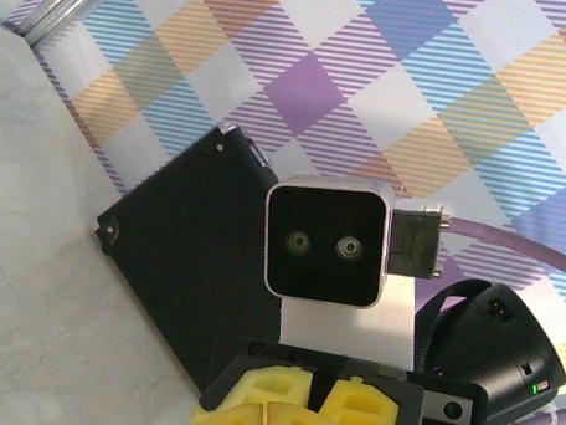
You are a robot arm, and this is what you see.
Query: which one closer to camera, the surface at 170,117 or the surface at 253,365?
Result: the surface at 253,365
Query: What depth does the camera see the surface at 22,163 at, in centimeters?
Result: 53.1 cm
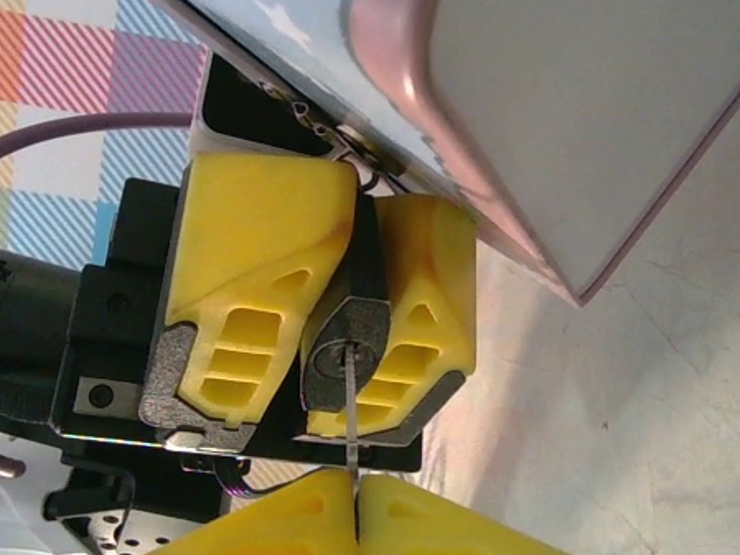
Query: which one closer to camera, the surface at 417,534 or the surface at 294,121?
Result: the surface at 417,534
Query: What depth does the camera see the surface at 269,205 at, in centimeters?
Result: 11.2 cm
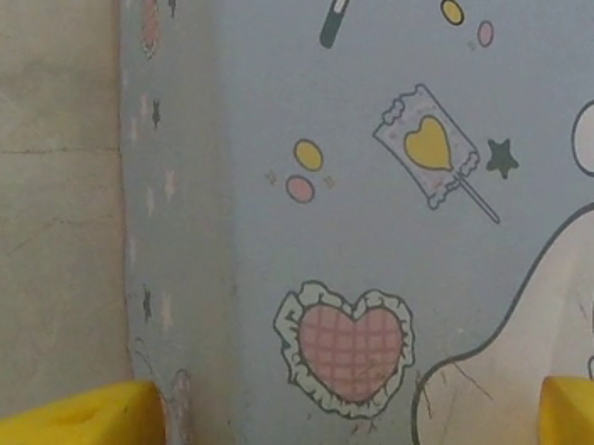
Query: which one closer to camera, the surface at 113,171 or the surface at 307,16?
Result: the surface at 307,16
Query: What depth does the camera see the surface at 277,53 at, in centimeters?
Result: 7.7 cm
